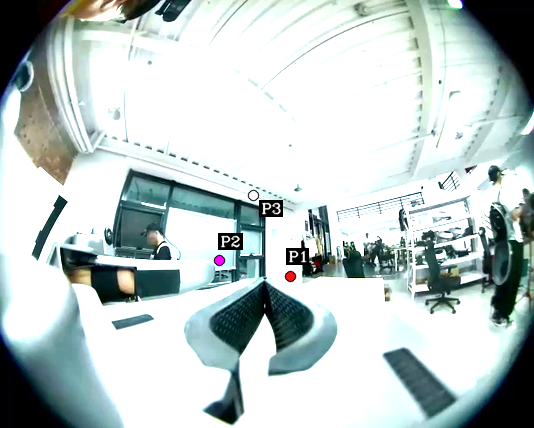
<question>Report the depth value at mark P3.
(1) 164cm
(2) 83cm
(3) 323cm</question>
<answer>3</answer>
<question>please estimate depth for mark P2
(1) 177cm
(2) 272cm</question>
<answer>2</answer>
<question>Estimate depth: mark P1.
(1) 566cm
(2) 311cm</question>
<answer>2</answer>
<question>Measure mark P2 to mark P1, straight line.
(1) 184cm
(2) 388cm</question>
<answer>1</answer>
